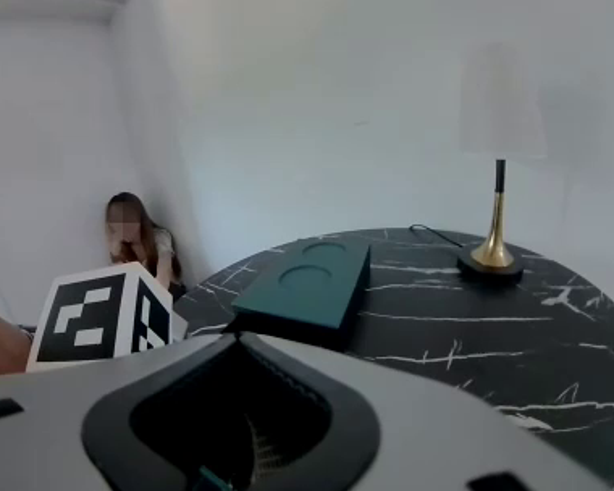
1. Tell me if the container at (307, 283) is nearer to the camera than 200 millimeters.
Nope.
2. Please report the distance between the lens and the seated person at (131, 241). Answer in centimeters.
105.2 centimeters.
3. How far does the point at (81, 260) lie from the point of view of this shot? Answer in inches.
37.9 inches.
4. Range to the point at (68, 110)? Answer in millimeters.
761 millimeters.
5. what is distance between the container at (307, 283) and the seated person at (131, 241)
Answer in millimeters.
1133 millimeters.
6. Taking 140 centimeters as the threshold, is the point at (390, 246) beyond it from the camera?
Nope.
